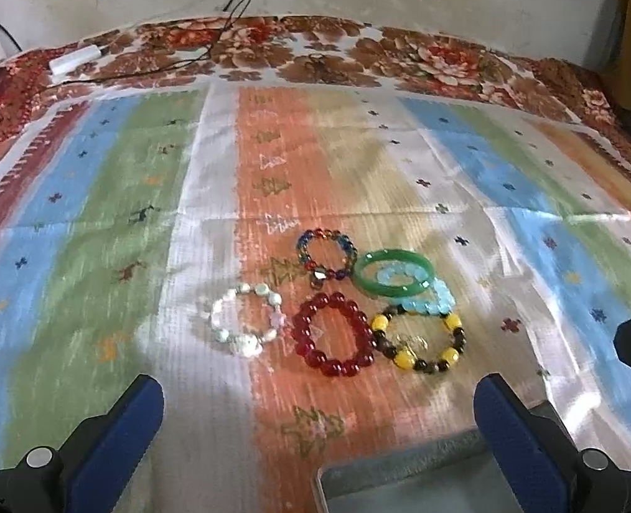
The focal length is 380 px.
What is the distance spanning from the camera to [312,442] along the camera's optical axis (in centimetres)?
22.3

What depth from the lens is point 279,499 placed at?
191 millimetres

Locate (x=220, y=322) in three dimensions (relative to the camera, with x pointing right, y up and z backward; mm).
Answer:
(-73, -50, -284)

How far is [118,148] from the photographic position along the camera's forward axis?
0.479 metres

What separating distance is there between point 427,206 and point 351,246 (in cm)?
12.3

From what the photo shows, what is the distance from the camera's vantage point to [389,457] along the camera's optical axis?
0.165 metres

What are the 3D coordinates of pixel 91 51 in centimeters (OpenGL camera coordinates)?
(-58.3, 54.1, -77.1)

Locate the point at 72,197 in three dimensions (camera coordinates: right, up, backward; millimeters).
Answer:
(-290, 73, -387)

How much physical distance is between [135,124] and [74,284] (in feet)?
1.135

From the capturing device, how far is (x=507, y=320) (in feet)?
1.019

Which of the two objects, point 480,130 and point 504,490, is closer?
point 504,490

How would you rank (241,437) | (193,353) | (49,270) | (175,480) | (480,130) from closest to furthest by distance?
(175,480) → (241,437) → (193,353) → (49,270) → (480,130)

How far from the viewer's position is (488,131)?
2.166 ft

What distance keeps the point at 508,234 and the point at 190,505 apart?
0.413 m

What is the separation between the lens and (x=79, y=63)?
2.442 feet

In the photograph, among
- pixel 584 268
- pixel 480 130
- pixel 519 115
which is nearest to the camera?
pixel 584 268

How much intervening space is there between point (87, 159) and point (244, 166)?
0.755ft

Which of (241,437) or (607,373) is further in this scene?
(607,373)

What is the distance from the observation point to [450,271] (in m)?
0.357

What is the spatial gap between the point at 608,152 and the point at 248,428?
1.050 m

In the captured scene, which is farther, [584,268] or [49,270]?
[584,268]

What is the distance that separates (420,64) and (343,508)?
38.49 inches

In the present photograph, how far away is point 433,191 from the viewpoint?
1.499ft
